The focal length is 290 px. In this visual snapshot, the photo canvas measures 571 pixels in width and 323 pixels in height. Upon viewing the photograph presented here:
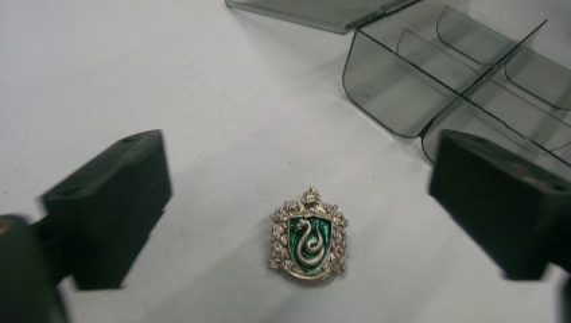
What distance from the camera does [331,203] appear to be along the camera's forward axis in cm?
14.4

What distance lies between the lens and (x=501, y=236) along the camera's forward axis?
0.216 feet

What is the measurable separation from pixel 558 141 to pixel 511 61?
0.084 metres

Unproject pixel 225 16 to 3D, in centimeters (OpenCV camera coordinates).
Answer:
(-4.6, -11.3, 22.6)

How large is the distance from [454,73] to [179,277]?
8.99 inches

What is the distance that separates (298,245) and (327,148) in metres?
0.061

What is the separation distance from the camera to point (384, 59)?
0.164 meters

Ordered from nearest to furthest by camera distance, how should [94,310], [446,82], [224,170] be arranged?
[94,310] < [224,170] < [446,82]

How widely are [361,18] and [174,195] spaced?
14.3 cm

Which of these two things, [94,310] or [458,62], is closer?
[94,310]

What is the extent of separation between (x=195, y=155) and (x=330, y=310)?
97mm

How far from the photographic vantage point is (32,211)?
12.3 cm

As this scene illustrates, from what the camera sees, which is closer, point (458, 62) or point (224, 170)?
point (224, 170)

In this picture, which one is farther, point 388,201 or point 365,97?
point 365,97

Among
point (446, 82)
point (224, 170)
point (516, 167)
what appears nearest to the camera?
point (516, 167)

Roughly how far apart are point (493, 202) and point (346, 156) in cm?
9.6

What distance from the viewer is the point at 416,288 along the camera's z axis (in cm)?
12.6

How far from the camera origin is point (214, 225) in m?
0.131

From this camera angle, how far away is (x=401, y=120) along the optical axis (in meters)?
0.181

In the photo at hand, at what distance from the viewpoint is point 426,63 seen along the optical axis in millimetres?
220

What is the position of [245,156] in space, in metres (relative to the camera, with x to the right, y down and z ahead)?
(-0.020, -0.002, 0.154)

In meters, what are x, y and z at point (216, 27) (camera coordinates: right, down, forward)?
(-0.051, -0.100, 0.217)

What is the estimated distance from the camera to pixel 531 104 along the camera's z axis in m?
0.207
